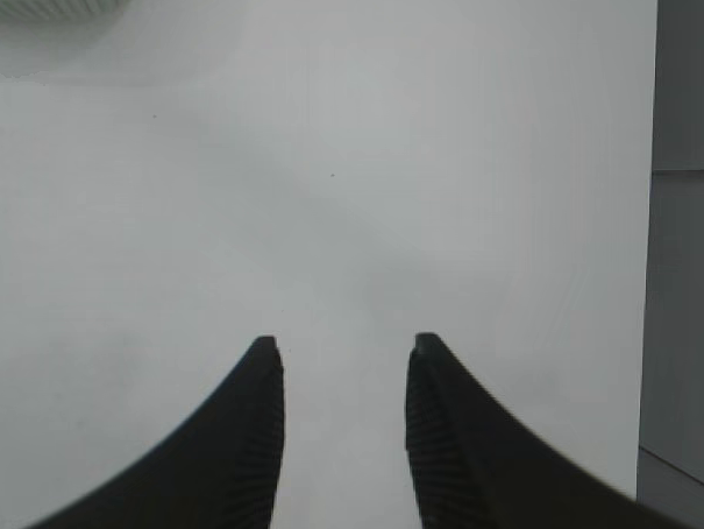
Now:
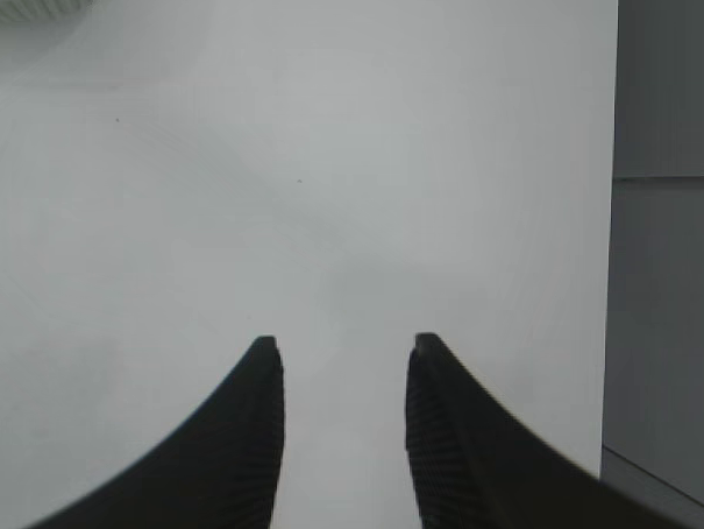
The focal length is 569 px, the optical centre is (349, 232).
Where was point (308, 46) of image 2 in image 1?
[342, 40]
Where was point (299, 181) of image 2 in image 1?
[332, 175]
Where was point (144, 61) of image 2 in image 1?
[181, 57]
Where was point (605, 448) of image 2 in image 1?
[642, 448]
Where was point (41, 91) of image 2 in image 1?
[81, 87]
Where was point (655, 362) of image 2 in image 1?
[694, 362]
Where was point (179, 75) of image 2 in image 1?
[215, 70]
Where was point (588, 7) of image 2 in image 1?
out of view
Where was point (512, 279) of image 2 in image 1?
[547, 275]
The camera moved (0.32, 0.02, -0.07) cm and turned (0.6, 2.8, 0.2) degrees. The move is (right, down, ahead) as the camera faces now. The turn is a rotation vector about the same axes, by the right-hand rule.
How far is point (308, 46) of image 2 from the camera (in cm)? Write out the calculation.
Match in image 1: (342, 40)
Lens distortion: small
With the camera's turn undone = (342, 40) rotated by (-0.6, -2.8, -0.2) degrees = (314, 46)
Shift in x = 314 - 308 = 6 px, too small to triangulate
Depth by eye ≈ 32.8 cm
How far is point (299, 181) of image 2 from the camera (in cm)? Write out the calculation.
Match in image 1: (332, 175)
Lens distortion: small
With the camera's turn undone = (332, 175) rotated by (-0.6, -2.8, -0.2) degrees = (304, 181)
Shift in x = 304 - 299 = 5 px, too small to triangulate
Depth by eye ≈ 33.2 cm
